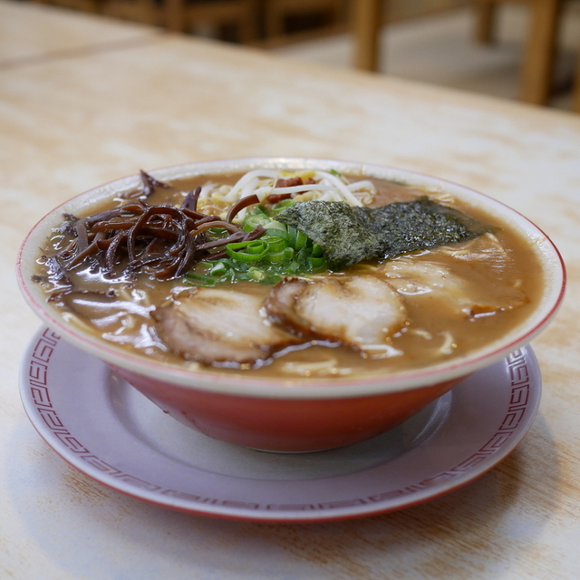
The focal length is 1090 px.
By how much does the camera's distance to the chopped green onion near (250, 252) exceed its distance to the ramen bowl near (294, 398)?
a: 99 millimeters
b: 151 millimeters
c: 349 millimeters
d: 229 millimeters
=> a
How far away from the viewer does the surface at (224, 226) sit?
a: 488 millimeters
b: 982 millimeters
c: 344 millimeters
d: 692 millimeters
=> a
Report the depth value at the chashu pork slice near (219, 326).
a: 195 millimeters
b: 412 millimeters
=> b
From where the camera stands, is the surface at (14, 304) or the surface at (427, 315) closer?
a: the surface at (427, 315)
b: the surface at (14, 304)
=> a
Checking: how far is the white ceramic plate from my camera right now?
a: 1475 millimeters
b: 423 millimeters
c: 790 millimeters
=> b
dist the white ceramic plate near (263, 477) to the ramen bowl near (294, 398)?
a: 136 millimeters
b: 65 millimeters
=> b
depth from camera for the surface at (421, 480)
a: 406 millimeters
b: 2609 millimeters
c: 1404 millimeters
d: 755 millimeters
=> a
